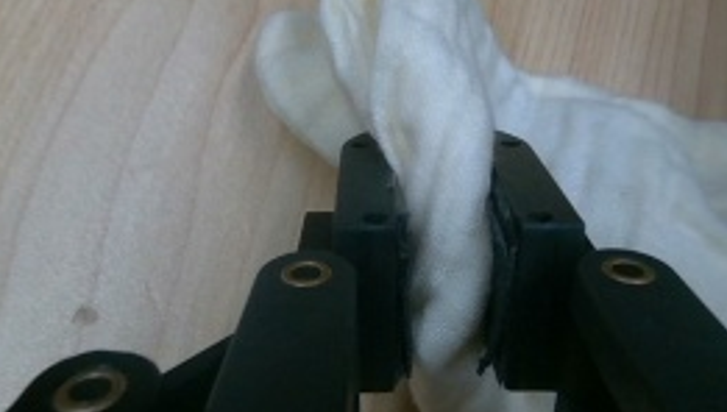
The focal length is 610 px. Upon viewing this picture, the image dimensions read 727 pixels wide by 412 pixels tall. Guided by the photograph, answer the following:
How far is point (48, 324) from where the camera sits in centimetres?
11.0

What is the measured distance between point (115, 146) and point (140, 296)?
0.03 metres

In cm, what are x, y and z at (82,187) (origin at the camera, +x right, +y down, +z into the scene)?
(-5.4, -0.4, 11.9)

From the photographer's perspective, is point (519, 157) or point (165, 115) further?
point (165, 115)

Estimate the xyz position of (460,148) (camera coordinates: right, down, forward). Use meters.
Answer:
(0.015, -0.009, 0.093)

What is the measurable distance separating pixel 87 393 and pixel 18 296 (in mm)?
62

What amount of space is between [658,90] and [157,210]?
0.11 m

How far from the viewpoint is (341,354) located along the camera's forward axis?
6.2 cm

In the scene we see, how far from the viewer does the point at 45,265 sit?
114 mm

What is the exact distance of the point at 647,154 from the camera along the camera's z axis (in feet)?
0.35

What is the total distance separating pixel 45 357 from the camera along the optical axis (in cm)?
10.8

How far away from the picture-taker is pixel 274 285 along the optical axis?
0.07 metres

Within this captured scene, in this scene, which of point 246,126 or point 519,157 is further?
point 246,126

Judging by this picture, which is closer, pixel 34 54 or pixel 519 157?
pixel 519 157

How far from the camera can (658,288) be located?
2.76 inches

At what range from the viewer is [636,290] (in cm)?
7.0

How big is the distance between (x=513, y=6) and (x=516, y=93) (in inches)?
1.27
